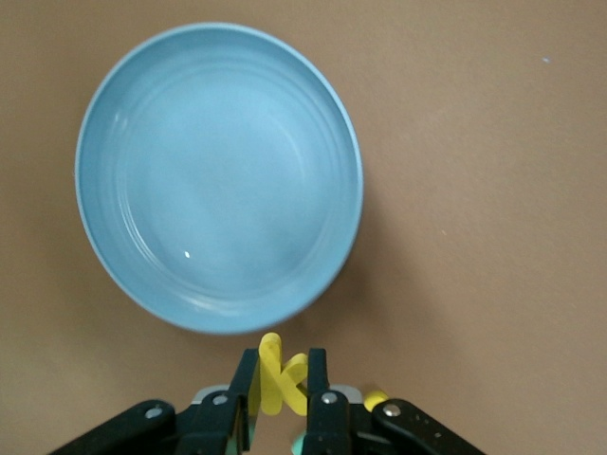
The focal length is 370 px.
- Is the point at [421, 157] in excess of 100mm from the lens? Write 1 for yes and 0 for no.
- 1
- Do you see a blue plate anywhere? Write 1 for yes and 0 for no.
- 1
